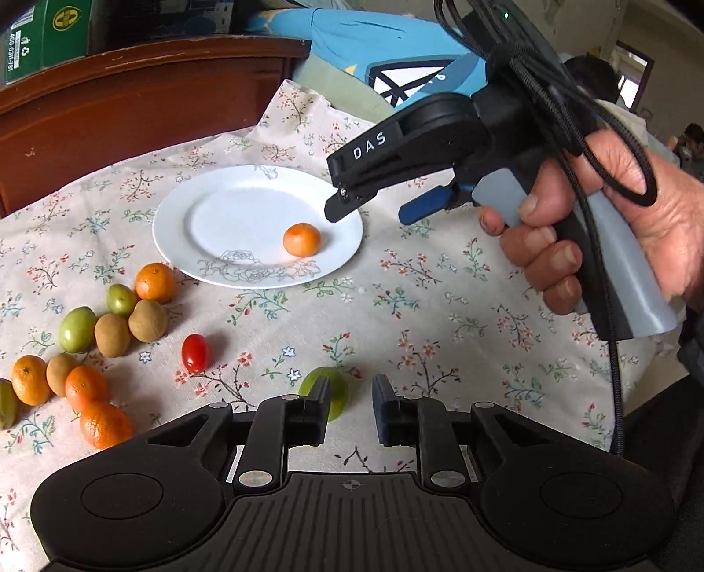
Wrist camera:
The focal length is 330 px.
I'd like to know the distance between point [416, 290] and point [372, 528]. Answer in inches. 10.2
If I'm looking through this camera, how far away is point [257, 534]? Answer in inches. 1.7
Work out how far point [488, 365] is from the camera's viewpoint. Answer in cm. 24.3
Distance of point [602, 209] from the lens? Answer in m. 0.114
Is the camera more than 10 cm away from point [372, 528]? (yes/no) No.
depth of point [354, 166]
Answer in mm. 163
